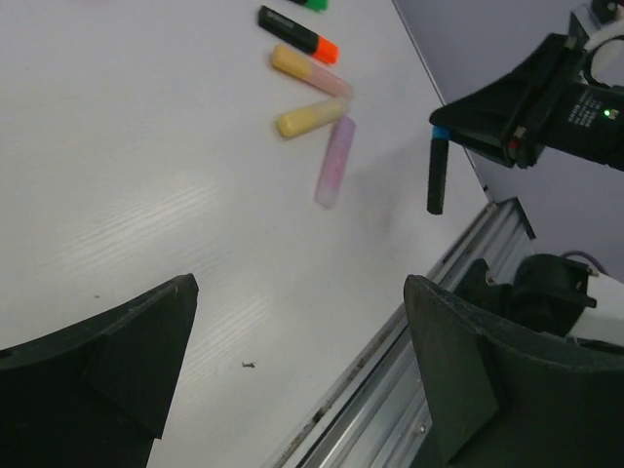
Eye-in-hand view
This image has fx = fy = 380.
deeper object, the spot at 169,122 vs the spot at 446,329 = spot at 169,122
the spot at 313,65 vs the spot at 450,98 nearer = spot at 313,65
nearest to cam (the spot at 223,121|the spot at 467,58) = spot at 223,121
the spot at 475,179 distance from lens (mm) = 654
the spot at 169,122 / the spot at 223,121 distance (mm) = 52
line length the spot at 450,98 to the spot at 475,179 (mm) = 161
